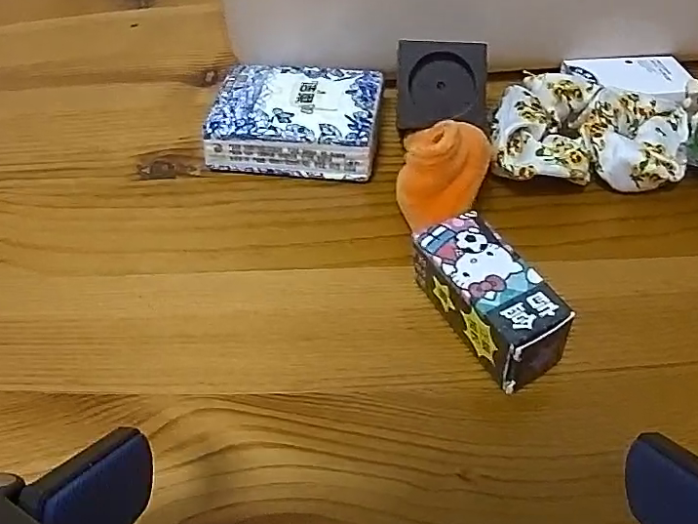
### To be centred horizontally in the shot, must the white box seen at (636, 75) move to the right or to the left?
left

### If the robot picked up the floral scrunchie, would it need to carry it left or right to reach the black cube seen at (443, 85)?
left

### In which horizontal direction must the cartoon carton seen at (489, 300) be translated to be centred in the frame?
left

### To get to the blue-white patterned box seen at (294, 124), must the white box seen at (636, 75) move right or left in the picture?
left

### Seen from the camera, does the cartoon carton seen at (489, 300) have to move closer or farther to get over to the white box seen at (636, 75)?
farther

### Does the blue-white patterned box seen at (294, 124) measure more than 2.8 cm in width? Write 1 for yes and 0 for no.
1

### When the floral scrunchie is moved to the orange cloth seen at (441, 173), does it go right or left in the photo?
left

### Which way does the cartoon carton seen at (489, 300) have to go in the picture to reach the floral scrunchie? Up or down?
up

